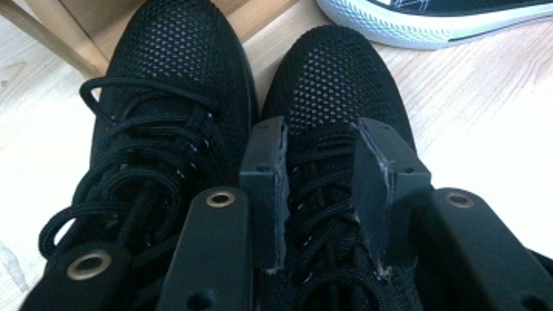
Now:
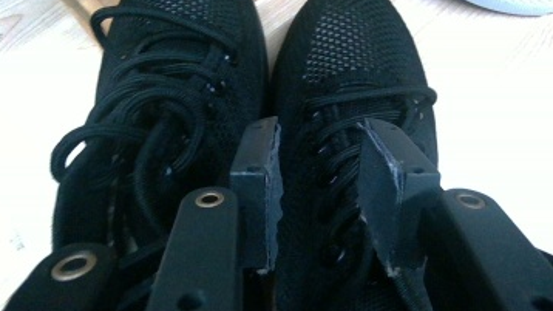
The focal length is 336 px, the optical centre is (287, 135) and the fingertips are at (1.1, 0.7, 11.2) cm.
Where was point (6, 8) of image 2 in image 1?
[11, 56]
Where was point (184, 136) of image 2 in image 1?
[166, 203]
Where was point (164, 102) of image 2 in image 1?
[148, 169]
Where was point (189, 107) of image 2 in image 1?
[172, 171]
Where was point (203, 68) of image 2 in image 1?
[186, 130]
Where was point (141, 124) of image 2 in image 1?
[125, 195]
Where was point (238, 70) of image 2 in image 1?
[222, 125]
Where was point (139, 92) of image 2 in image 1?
[125, 159]
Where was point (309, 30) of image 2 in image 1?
[293, 79]
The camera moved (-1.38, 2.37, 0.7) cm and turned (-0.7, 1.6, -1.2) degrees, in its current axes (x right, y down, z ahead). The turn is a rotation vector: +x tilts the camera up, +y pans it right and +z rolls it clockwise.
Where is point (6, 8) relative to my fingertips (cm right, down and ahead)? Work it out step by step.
Same point in image 1: (11, 56)
Lens distortion: small
Corrected for the turn = (11, 56) rotated by (0.7, -1.6, 1.2) degrees = (-4, 44)
Shift in y = 44 - 8 = 36 px
Pixels from centre = 44 - 135 = -91 px
Depth = (focal length · move down - pixels from centre · move ahead) / shift = (336 · 2.37 - (-91) · 0.7) / 36 = (796.32 - (-63.7)) / 36 = 860.02 / 36 = 23.9 cm
Right of the camera ≈ -20.2 cm
Down from the camera ≈ -9.2 cm
From the fingertips = (right, down, depth) - fingertips = (-20.2, -9.2, 23.9) - (1.1, 0.7, 11.2) = (-21.3, -9.9, 12.7) cm
Between the fingers? no
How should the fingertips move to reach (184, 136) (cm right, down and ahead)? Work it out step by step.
Same point in image 1: (166, 203)
Lens distortion: small
Corrected for the turn = (166, 203) rotated by (0.7, -1.6, 1.2) degrees = (154, 197)
Shift in y = 197 - 136 = 61 px
Pixels from centre = 197 - 135 = 62 px
Depth = (focal length · move down - pixels from centre · move ahead) / shift = (336 · 2.37 - 62 · 0.7) / 61 = (796.32 - 43.4) / 61 = 752.92 / 61 = 12.3 cm
Right of the camera = (x - centre x) · depth / focal length = (184 - 287) · 12.3 / 336 = -3.8 cm
Down from the camera = (y - centre y) · depth / focal length = (136 - 135) · 12.3 / 336 = 0.0 cm
From the fingertips = (right, down, depth) - fingertips = (-3.8, 0.0, 12.3) - (1.1, 0.7, 11.2) = (-4.9, -0.7, 1.1) cm
Between the fingers? maybe
